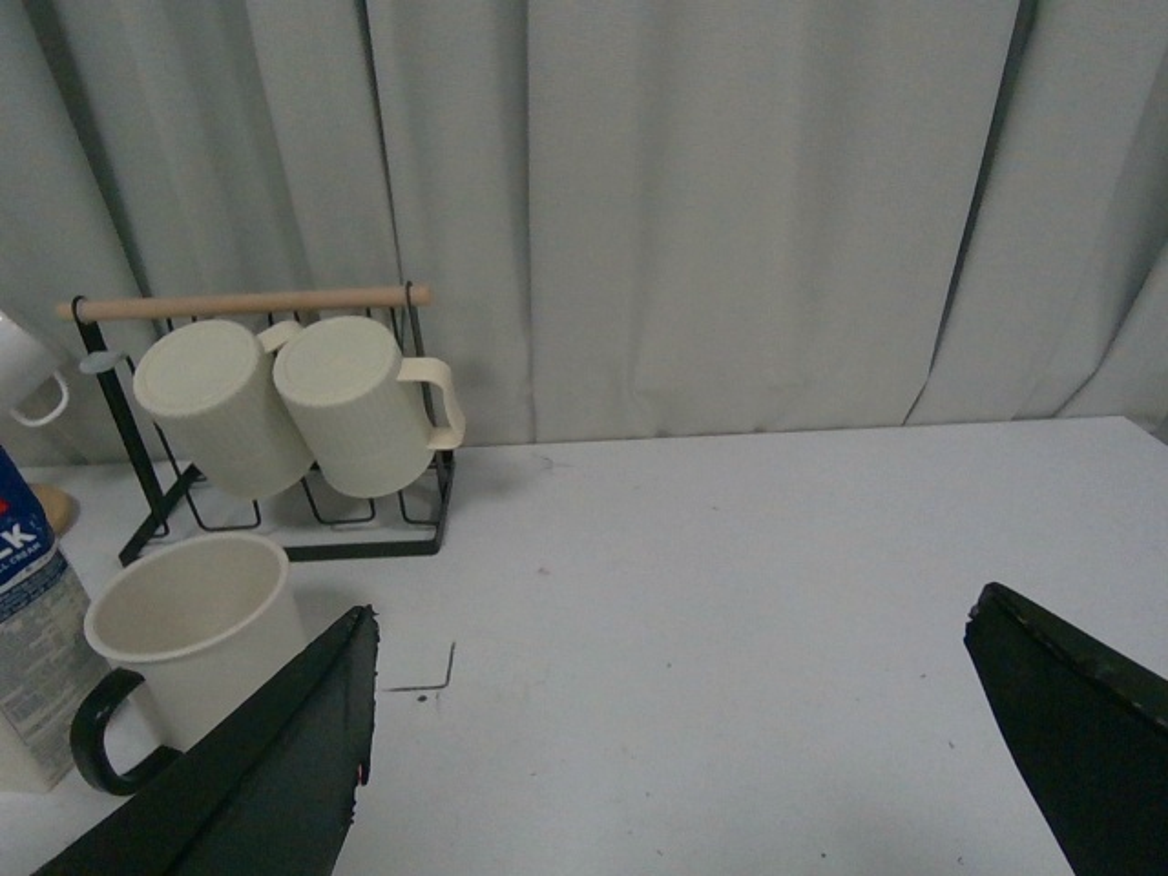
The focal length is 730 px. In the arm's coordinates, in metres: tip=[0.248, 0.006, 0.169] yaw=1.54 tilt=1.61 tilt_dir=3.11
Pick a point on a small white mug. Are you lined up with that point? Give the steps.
Small white mug: at (205, 387)
Where the gripper would land, going straight down: below the picture
Error right in the picture: about -0.229 m
Error up in the picture: about 0.303 m
Picture right, in the arm's axes = (cos(yaw), sin(yaw)) = (cos(1.54), sin(1.54)) = (0.031, 1.000)
Picture up, in the arm's axes = (-sin(yaw), cos(yaw)) = (-1.000, 0.031)
Move = error right * picture right + error up * picture up = -0.229 * (0.031, 1.000) + 0.303 * (-1.000, 0.031) = (-0.310, -0.220) m
Target = tip + move = (0.248, 0.006) + (-0.310, -0.220) = (-0.062, -0.214) m
Distance to move = sqrt((-0.310)^2 + (-0.220)^2) = 0.380 m
Lined up (within 0.02 m)? 0.380 >= 0.02, so no
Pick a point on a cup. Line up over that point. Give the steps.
Cup: at (347, 384)
Where the gripper would land, going straight down: below the picture
Error right in the picture: about -0.149 m
Error up in the picture: about 0.308 m
Picture right, in the arm's axes = (cos(yaw), sin(yaw)) = (cos(1.54), sin(1.54)) = (0.031, 1.000)
Picture up, in the arm's axes = (-sin(yaw), cos(yaw)) = (-1.000, 0.031)
Move = error right * picture right + error up * picture up = -0.149 * (0.031, 1.000) + 0.308 * (-1.000, 0.031) = (-0.313, -0.139) m
Target = tip + move = (0.248, 0.006) + (-0.313, -0.139) = (-0.065, -0.133) m
Distance to move = sqrt((-0.313)^2 + (-0.139)^2) = 0.342 m
Lined up before moving (within 0.02 m)? 0.342 >= 0.02, so no
